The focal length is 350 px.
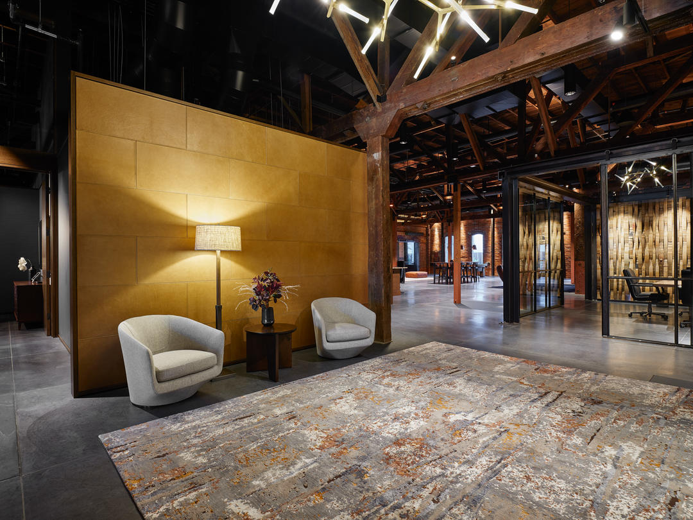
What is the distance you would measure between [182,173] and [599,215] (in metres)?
11.8

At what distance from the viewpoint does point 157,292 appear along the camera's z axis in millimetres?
3826

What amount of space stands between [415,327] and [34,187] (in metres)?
9.60

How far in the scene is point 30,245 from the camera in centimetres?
846

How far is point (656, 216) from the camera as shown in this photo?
9133 mm

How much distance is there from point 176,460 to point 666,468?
10.1 ft

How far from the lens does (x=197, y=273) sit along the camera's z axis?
413 cm

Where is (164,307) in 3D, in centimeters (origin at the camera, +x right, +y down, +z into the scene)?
(-203, 53, 386)

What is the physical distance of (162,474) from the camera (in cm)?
211

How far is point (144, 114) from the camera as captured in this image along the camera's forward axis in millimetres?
3752

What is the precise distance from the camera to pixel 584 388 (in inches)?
136

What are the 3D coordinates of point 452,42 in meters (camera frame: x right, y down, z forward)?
(1.50, -3.10, 4.93)

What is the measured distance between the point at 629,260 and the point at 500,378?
27.4ft

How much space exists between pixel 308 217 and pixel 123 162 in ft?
7.93

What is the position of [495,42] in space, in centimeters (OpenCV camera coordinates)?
(217, -318, 505)

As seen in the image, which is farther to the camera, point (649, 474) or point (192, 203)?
point (192, 203)

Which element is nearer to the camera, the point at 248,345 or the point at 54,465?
the point at 54,465

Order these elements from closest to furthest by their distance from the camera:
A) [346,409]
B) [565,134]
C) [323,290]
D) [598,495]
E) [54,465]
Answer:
1. [598,495]
2. [54,465]
3. [346,409]
4. [323,290]
5. [565,134]

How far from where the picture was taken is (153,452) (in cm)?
235

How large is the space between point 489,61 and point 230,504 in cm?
486

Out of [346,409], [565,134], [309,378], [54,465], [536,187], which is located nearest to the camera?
[54,465]

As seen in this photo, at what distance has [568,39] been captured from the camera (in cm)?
355

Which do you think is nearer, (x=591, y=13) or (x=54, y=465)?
(x=54, y=465)
